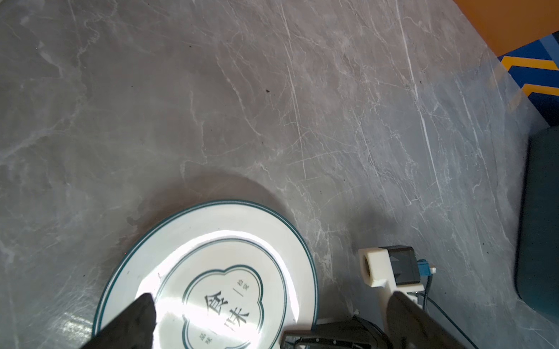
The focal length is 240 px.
Using depth, how far is pixel (116, 250) from pixel (262, 287) in millimeters? Roughly is fine. Approx. 128 mm.
Using depth, how far is pixel (239, 25) from pixel (485, 284) in millimeters? Roughly is fine. Approx. 504 mm.
Using depth, how far is pixel (188, 246) from pixel (329, 255) in millimeters? Roughly is fine. Approx. 153 mm.
distance camera pixel (315, 285)
I need it in millimeters. Roughly is fine. Approx. 240 mm.
Estimate how far from the lens pixel (262, 287) is. I need it in millimeters. Roughly is fine. Approx. 228 mm.
